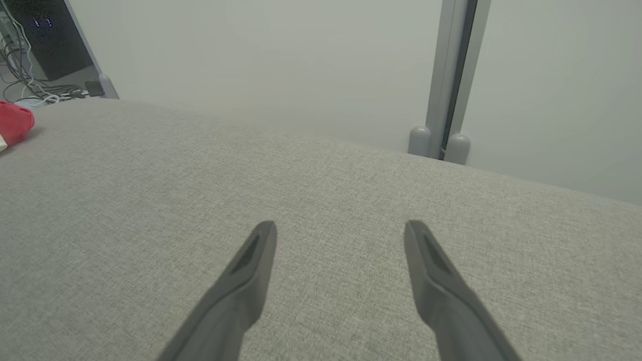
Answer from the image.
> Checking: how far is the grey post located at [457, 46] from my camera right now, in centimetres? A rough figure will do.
It's roughly 51 centimetres from the lens.
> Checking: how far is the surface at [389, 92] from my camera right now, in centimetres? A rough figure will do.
60 centimetres.
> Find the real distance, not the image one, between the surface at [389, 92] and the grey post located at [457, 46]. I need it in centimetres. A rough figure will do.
Estimated: 14 centimetres.
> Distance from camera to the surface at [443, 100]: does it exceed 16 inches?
yes
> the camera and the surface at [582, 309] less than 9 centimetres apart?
no
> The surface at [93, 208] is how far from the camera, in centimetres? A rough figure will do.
About 25 centimetres.
